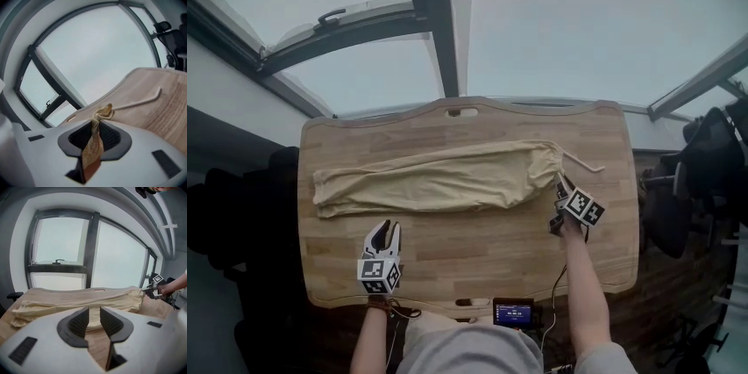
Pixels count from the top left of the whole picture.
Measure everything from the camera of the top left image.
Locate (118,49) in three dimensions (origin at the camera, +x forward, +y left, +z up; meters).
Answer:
(0.571, -0.331, 0.595)

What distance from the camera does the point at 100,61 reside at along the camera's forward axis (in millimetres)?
622

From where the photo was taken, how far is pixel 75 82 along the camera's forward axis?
0.696 m

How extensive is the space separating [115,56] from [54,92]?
1001 millimetres

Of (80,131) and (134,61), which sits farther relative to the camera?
(134,61)

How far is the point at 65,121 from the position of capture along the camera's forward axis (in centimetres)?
43.8

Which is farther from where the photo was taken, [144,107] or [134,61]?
[134,61]

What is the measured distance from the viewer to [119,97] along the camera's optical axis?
0.863ft

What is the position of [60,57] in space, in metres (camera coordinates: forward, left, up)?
(0.558, 0.413, 0.444)

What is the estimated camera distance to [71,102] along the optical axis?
2.210 feet

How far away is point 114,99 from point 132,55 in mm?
827

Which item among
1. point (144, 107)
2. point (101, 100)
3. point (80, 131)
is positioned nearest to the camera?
point (80, 131)

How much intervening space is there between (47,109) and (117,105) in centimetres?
102.7

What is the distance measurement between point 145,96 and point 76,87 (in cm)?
71.0

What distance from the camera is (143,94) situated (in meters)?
0.175

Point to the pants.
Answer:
(101, 111)

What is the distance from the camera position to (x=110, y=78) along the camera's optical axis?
709 mm

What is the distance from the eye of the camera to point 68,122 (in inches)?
14.94
